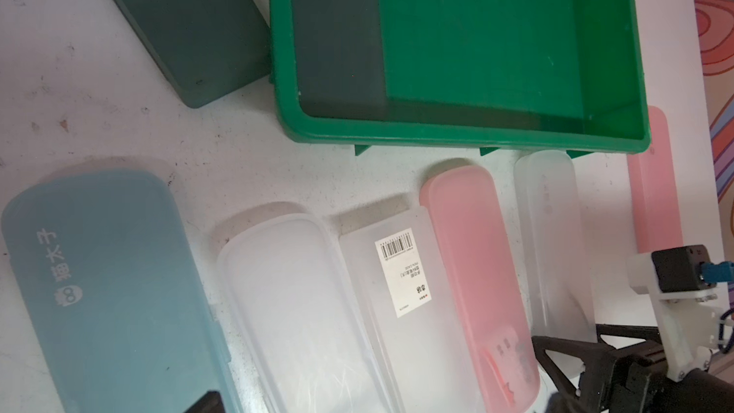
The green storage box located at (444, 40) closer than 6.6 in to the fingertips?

No.

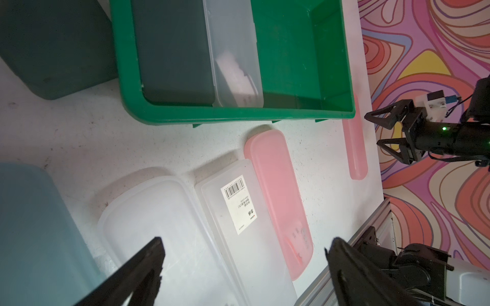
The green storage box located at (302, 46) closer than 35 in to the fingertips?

Yes.

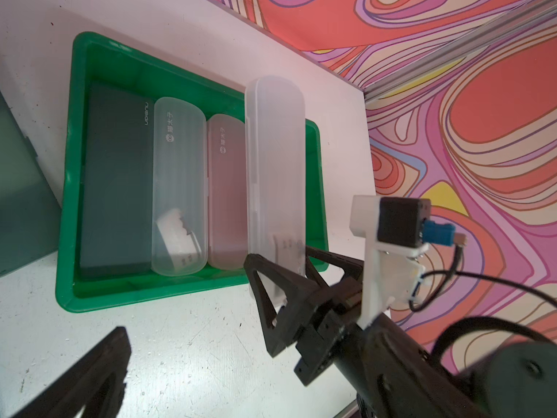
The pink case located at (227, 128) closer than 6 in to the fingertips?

No.

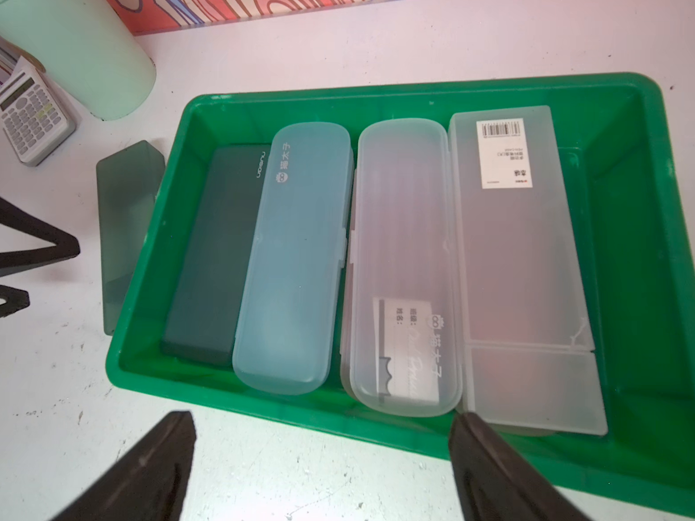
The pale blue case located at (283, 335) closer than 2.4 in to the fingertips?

No.

